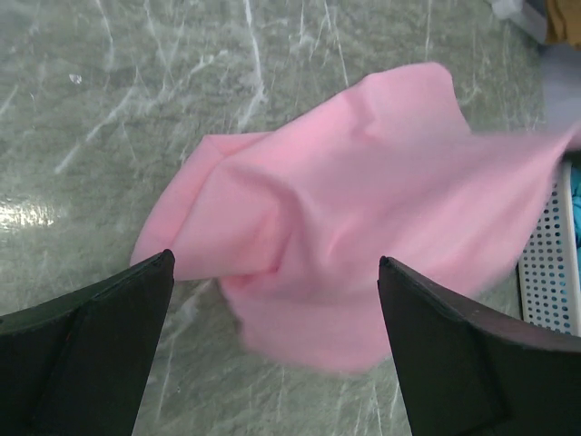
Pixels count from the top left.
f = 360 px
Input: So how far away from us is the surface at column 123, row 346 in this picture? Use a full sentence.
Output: The surface at column 123, row 346 sits 0.105 metres from the camera.
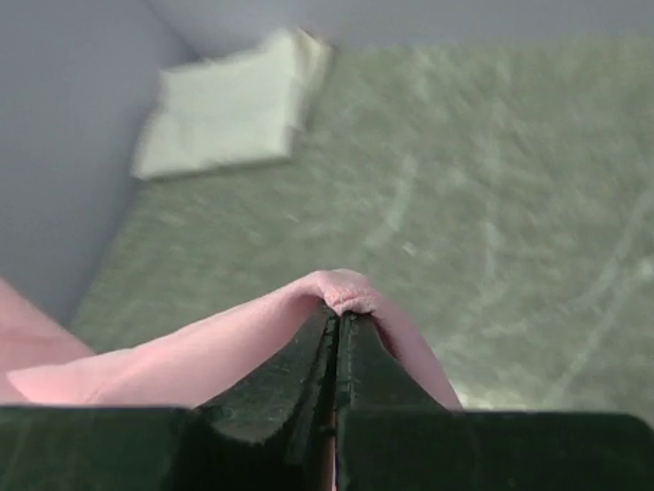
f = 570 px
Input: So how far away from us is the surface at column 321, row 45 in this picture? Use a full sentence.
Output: The surface at column 321, row 45 sits 0.824 metres from the camera.
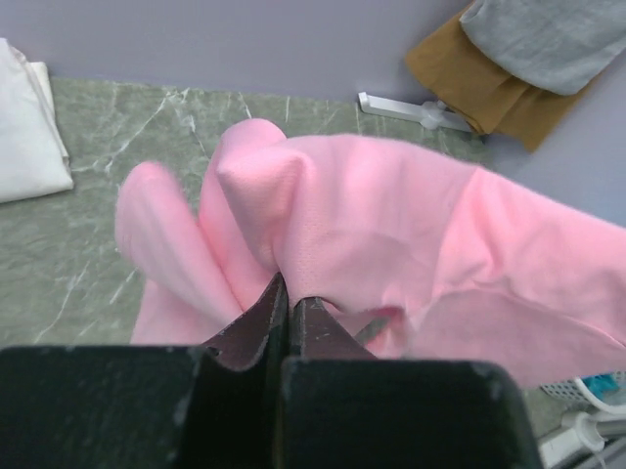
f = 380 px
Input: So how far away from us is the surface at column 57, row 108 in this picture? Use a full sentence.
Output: The surface at column 57, row 108 sits 0.507 metres from the camera.
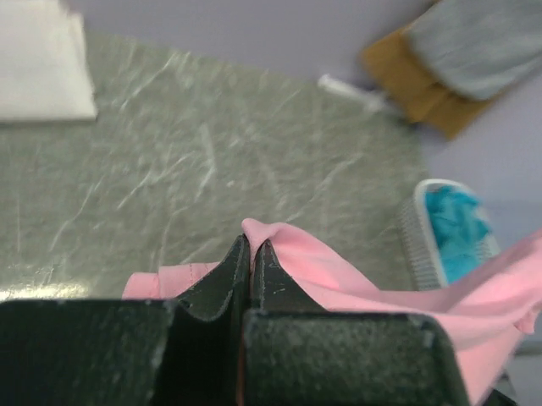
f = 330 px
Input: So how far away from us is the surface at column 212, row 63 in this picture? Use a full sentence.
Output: The surface at column 212, row 63 sits 0.687 metres from the camera.
